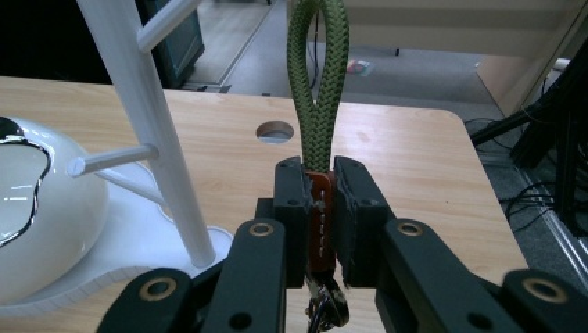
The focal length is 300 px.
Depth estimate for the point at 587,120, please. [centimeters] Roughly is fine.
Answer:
105
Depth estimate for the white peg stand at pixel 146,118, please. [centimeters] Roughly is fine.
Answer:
15
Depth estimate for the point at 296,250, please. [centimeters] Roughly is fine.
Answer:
8
